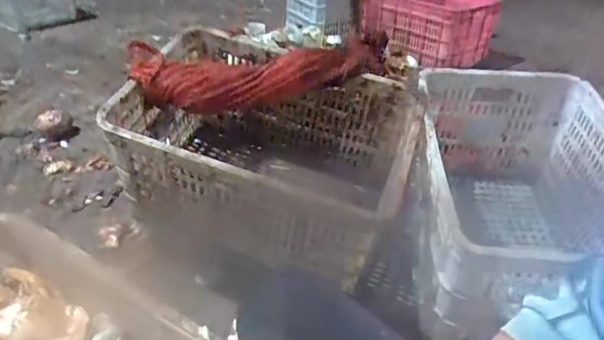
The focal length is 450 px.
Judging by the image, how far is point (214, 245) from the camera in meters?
0.879

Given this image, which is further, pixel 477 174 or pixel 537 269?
pixel 477 174

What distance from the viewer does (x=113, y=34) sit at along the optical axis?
2.062 metres

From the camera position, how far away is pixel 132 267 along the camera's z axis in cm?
96.9

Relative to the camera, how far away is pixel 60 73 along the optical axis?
163.4cm

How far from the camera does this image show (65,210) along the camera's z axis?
1.020m

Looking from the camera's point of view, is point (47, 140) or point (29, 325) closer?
point (29, 325)

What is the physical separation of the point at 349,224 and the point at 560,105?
0.726m

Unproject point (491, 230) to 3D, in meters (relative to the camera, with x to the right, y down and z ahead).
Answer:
(0.424, 0.136, 1.018)

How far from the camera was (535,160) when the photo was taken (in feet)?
3.476

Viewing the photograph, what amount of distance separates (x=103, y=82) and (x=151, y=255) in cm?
78.0

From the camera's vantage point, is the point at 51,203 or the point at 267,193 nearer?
the point at 267,193

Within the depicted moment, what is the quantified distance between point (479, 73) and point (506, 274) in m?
0.496

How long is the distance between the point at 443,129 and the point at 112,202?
0.845 m

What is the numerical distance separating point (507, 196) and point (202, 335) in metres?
0.833

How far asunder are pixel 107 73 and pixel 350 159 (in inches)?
36.01

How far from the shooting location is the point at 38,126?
4.327ft

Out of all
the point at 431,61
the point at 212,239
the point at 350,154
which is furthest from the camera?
the point at 431,61

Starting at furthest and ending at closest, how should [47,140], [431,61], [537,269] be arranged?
[431,61], [47,140], [537,269]

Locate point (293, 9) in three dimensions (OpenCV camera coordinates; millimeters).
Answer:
(-41, -786, 2222)

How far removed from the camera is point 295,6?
222.9cm

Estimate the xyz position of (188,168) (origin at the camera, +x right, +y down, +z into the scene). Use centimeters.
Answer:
(-18.5, -0.2, 74.3)

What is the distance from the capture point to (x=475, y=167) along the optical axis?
114.0cm
